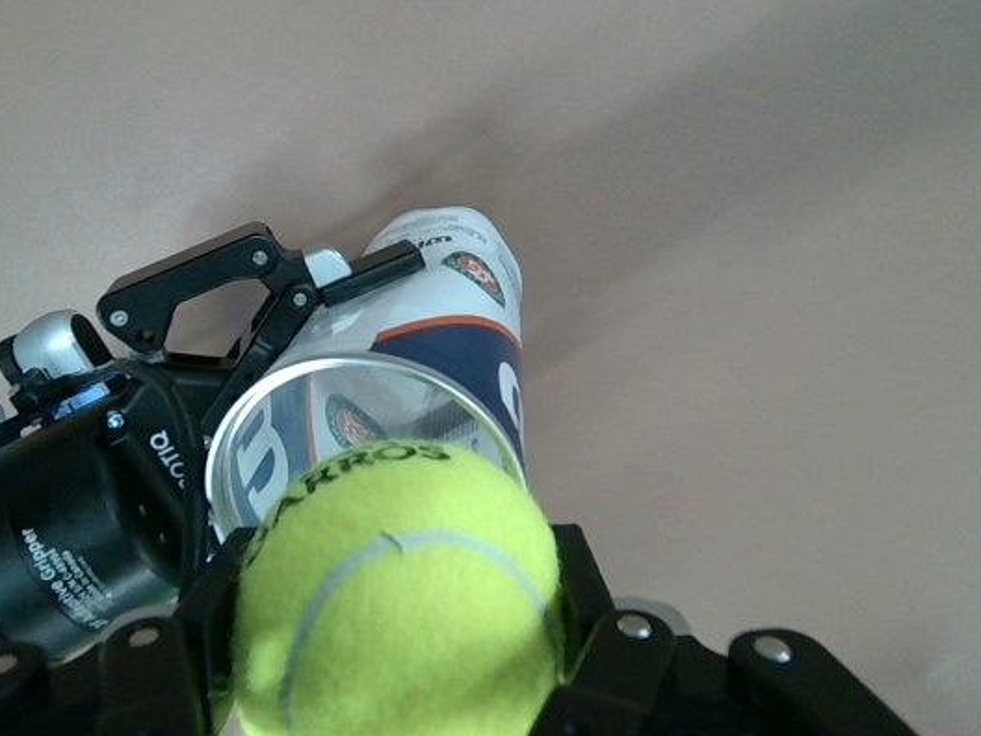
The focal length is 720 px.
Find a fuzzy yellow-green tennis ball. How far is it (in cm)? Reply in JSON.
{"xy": [398, 606], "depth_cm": 11.7}
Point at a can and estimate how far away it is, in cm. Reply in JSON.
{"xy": [415, 359], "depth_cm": 19.5}
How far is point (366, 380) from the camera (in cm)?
21.6
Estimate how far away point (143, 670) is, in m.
0.100
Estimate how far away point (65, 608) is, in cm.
19.7
